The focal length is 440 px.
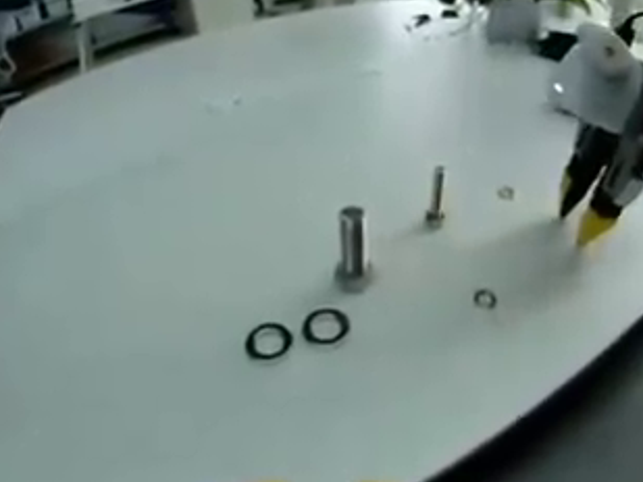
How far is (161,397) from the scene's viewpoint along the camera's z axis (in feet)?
0.953

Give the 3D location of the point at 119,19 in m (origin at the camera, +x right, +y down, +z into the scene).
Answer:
(-2.296, -2.650, 4.296)

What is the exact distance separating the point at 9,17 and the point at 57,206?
5.393m

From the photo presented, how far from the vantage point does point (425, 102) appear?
0.629 metres

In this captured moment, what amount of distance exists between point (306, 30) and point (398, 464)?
1.028m

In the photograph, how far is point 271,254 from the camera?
396 mm

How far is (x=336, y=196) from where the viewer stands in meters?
0.457

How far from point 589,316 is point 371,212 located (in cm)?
22.7

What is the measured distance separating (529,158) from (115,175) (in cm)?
53.2

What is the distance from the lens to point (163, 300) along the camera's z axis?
363 mm

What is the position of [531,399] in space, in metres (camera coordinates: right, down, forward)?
(0.147, 0.107, 0.267)

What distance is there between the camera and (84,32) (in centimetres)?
260.5

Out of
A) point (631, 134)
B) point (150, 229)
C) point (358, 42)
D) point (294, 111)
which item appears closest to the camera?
point (631, 134)

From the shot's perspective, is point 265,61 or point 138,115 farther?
point 265,61

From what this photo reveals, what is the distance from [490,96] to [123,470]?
69.0 cm

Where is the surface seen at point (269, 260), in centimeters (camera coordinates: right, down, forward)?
(-4.6, 1.7, 39.0)

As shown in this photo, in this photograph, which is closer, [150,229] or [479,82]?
[150,229]

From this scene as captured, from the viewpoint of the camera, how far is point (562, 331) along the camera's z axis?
30.8cm

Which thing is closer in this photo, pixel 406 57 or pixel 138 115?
pixel 138 115

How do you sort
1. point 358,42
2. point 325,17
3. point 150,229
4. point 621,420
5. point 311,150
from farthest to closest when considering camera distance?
point 325,17 → point 358,42 → point 311,150 → point 150,229 → point 621,420

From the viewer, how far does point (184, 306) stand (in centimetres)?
35.6

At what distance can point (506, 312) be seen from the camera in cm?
32.6

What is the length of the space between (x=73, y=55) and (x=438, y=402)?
5481mm
